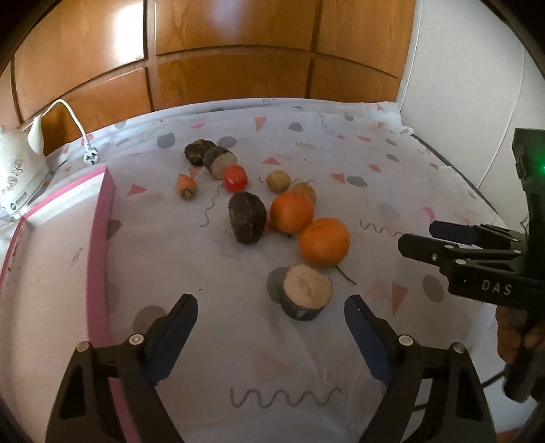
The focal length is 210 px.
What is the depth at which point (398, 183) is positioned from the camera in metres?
0.270

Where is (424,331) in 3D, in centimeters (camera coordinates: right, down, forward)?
(12.7, 7.7, 12.5)

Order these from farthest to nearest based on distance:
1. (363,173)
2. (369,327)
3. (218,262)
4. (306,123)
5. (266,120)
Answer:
(306,123) → (266,120) → (363,173) → (218,262) → (369,327)

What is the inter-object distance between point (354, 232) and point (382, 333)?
0.447 feet

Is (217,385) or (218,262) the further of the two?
(218,262)

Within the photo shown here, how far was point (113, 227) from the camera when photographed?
0.171 meters

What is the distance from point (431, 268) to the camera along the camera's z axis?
16.8 cm

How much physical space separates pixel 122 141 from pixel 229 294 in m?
0.391

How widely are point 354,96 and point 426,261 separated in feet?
1.950

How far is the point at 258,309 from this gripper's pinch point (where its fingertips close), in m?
0.017

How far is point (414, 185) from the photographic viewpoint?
27.3 centimetres

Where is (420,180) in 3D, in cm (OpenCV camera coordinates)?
(26.6, -10.1, 29.0)

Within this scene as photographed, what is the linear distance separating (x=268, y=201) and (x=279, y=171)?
0.037 meters

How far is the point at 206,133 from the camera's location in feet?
0.970

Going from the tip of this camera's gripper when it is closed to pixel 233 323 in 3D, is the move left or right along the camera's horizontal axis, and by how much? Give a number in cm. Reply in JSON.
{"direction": "left", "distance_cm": 2.4}

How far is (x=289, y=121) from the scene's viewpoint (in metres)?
0.343

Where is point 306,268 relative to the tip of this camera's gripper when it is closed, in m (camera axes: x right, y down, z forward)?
(0.024, -0.015, 0.005)

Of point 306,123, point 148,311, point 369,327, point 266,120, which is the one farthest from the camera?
point 306,123

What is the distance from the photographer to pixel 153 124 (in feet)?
1.130

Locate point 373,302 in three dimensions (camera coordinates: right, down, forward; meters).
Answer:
(0.080, 0.051, 0.144)

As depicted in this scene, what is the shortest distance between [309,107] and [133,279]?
1.658 ft

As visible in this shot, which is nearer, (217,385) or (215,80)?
(217,385)

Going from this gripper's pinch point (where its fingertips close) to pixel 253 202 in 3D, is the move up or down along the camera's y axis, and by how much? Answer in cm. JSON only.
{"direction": "up", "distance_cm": 6.1}

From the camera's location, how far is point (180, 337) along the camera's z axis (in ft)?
0.269

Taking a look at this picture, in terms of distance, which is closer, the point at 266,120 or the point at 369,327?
the point at 369,327

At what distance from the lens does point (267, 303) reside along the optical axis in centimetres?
14.0
